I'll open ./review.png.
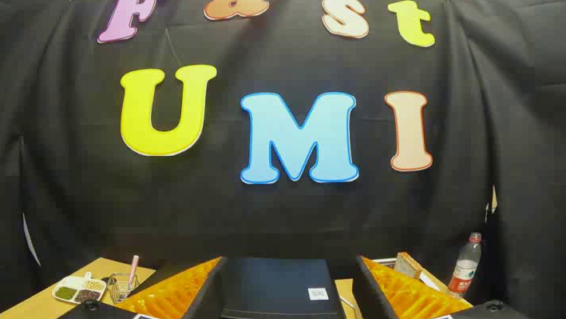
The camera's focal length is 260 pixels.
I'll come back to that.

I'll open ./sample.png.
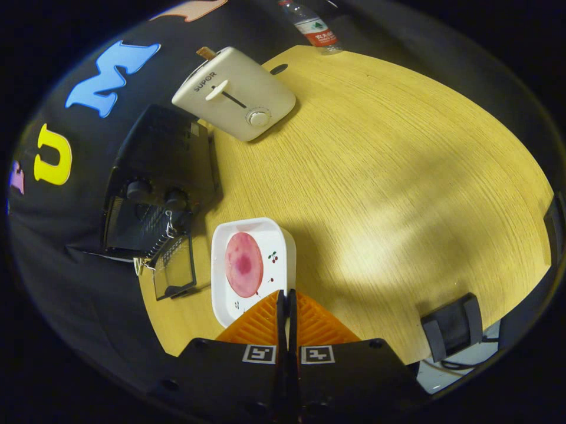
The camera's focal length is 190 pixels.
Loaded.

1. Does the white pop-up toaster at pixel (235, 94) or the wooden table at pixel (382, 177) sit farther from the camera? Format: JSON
{"value": "white pop-up toaster"}
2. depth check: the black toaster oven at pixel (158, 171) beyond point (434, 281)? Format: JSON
{"value": true}
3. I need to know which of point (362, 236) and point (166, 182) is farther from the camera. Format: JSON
{"value": "point (166, 182)"}
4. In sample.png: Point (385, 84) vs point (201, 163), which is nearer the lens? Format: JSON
{"value": "point (385, 84)"}
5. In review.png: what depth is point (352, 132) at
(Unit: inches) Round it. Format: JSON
{"value_in": 30}
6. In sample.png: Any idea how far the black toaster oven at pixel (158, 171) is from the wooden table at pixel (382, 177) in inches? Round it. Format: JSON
{"value_in": 11}
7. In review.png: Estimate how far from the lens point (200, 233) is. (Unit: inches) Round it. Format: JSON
{"value_in": 28}
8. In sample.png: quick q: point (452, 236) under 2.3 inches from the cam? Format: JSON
{"value": false}
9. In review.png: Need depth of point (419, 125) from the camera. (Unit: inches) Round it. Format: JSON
{"value_in": 30}
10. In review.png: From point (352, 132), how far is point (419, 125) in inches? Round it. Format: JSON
{"value_in": 10}
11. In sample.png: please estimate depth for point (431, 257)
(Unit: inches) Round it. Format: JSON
{"value_in": 5}
